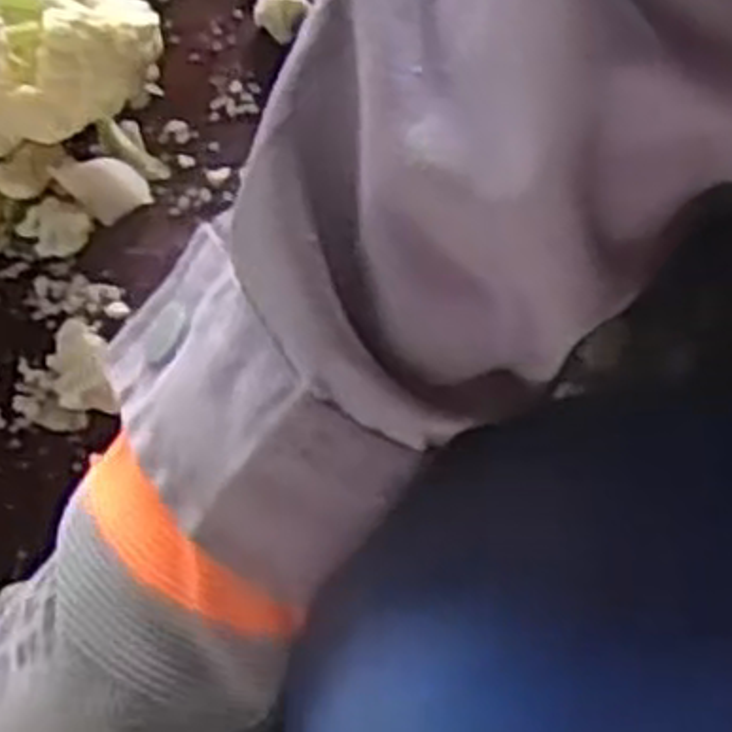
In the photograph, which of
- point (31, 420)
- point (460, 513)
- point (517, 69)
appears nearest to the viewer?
point (517, 69)

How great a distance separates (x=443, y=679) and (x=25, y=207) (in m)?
0.222

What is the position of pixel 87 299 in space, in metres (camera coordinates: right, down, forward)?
(-0.087, -0.021, 0.439)

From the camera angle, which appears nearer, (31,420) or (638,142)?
(638,142)

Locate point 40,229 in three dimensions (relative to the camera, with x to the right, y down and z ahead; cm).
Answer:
(-10.1, -4.3, 44.0)

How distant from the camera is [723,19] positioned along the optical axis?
0.268 m

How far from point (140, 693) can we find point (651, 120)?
17.6 cm

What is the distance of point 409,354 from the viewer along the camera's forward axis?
1.007ft

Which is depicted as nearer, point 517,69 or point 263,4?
point 517,69

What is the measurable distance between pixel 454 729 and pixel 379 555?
44 millimetres

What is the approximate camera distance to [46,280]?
1.447 ft

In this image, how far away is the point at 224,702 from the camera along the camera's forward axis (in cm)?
33.5

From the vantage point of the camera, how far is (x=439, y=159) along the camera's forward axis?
0.280 meters

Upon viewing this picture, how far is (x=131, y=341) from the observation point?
351 mm

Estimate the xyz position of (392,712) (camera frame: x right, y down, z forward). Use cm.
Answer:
(0.6, 7.5, 30.2)

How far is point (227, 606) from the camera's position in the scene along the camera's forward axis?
0.323m

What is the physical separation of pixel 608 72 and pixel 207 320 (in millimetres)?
116

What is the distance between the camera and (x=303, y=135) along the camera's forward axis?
290mm

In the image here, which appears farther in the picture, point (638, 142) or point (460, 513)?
point (460, 513)

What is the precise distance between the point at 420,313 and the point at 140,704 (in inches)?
4.49

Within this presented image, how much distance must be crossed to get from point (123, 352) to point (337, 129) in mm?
95

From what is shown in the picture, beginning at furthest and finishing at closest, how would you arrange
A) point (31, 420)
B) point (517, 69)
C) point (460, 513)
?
point (31, 420), point (460, 513), point (517, 69)

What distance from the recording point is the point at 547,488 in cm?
32.2
